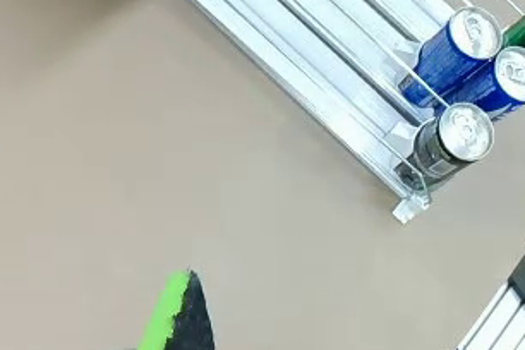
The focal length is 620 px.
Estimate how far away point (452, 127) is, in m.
0.52
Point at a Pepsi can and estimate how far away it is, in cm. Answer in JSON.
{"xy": [469, 38], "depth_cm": 53.5}
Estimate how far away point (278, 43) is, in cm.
63.3
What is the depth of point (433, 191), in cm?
61.4
